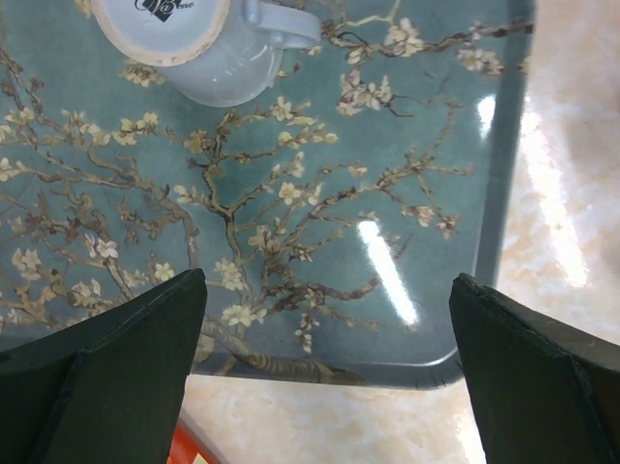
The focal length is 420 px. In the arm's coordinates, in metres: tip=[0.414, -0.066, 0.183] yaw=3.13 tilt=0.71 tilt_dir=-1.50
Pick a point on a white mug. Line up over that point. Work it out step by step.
White mug: at (211, 39)
Where the gripper would land: (338, 220)
Error right in the image ≈ -0.056 m
Error up in the image ≈ 0.097 m
Image right, in the arm's axes = (cos(yaw), sin(yaw)) = (cos(3.13), sin(3.13)) = (-1.000, 0.012)
Image up, in the arm's axes = (-sin(yaw), cos(yaw)) = (-0.012, -1.000)
Move = error right * image right + error up * image up = -0.056 * (-1.000, 0.012) + 0.097 * (-0.012, -1.000) = (0.055, -0.098) m
Goal = tip + move = (0.414, -0.066) + (0.055, -0.098) = (0.469, -0.164) m
Distance to move = sqrt(0.055^2 + (-0.098)^2) = 0.112 m
Already lined up (within 0.02 m)? 0.112 >= 0.02, so no
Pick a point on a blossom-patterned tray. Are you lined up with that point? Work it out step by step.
Blossom-patterned tray: at (90, 185)
Where the gripper would land: (338, 220)
Error right in the image ≈ -0.182 m
Error up in the image ≈ 0.024 m
Image right, in the arm's axes = (cos(yaw), sin(yaw)) = (cos(3.13), sin(3.13)) = (-1.000, 0.012)
Image up, in the arm's axes = (-sin(yaw), cos(yaw)) = (-0.012, -1.000)
Move = error right * image right + error up * image up = -0.182 * (-1.000, 0.012) + 0.024 * (-0.012, -1.000) = (0.182, -0.026) m
Goal = tip + move = (0.414, -0.066) + (0.182, -0.026) = (0.596, -0.092) m
Distance to move = sqrt(0.182^2 + (-0.026)^2) = 0.184 m
Lined up (within 0.02 m)? 0.184 >= 0.02, so no
